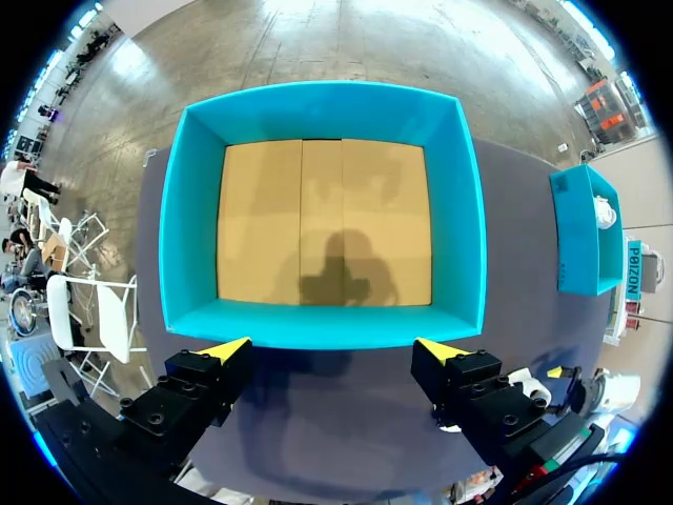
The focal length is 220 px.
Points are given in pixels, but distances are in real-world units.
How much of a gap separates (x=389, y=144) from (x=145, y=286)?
1.815ft

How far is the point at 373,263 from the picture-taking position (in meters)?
0.339

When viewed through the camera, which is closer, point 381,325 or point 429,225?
point 381,325

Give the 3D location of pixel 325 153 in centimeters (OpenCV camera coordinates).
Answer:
(-1.5, -17.2, 33.7)

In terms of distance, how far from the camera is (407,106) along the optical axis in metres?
0.236

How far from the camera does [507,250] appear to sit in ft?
1.135

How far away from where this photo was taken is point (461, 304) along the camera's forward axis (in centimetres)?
24.6

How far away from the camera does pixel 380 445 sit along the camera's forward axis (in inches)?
13.56

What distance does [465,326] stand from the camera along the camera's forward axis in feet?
0.710

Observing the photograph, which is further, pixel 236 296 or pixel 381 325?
pixel 236 296

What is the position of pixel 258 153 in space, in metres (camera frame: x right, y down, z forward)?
(-0.131, -0.180, 0.336)

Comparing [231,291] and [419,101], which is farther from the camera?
[231,291]

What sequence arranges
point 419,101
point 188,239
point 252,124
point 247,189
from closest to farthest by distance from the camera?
point 419,101
point 188,239
point 252,124
point 247,189

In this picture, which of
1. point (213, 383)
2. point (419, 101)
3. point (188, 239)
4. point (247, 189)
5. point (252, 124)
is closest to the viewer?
point (213, 383)

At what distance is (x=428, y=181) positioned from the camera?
335 mm

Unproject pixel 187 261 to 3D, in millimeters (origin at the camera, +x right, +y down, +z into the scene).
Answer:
(-200, 5, 256)

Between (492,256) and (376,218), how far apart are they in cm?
24.1

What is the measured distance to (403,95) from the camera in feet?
0.700

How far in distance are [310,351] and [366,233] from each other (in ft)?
0.697

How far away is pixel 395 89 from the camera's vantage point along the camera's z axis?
20.6 centimetres

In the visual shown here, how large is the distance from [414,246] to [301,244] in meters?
0.179

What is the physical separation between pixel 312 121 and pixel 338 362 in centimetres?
38.4

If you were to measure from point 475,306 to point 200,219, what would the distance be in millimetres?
385
